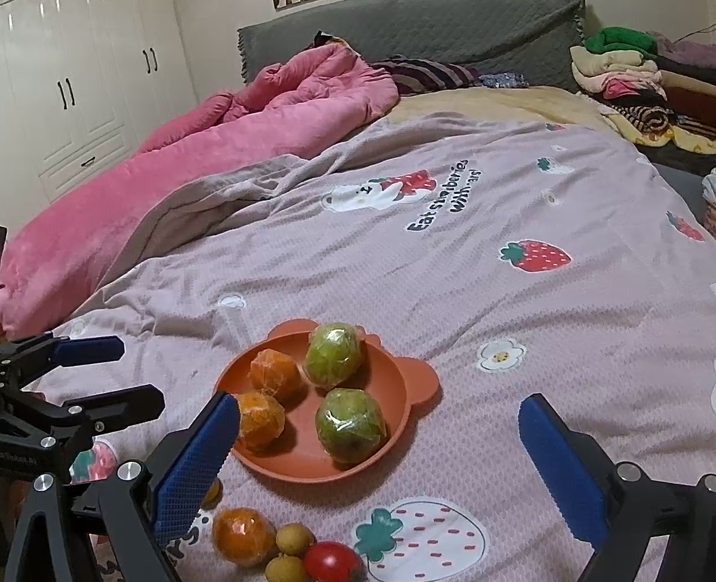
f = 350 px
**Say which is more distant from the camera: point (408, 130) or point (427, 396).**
point (408, 130)

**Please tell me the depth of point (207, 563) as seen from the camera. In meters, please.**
0.164 meters

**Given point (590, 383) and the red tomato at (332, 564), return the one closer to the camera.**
the red tomato at (332, 564)

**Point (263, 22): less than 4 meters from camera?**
yes

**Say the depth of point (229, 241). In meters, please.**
0.453 meters

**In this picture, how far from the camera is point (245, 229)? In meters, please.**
0.478 meters

